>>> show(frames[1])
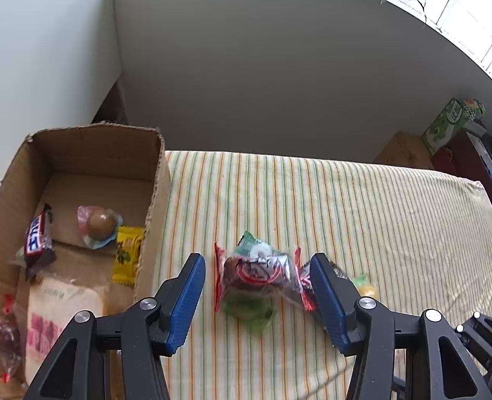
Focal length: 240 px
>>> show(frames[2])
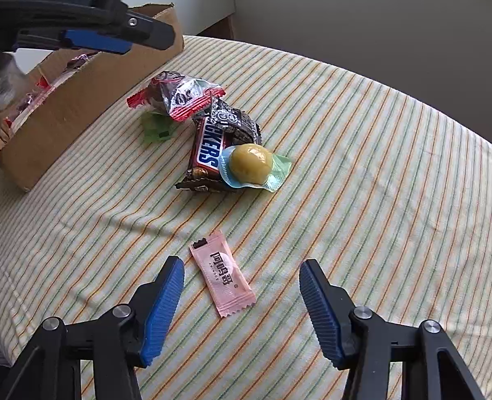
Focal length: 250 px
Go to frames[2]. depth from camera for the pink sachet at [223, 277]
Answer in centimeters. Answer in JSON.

{"result_cm": 13.2}

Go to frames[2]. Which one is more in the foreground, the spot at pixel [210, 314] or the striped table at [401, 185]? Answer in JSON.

{"result": "spot at pixel [210, 314]"}

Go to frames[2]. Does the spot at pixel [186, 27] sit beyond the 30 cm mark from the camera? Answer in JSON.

{"result": true}

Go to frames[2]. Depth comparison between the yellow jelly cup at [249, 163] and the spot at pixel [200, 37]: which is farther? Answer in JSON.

{"result": "spot at pixel [200, 37]"}

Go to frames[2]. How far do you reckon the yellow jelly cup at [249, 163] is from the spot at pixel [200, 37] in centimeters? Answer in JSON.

{"result_cm": 23.6}

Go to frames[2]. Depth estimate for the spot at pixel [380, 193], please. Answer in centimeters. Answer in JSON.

{"result_cm": 15.0}

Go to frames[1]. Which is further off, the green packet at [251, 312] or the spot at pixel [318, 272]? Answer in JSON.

{"result": "green packet at [251, 312]"}

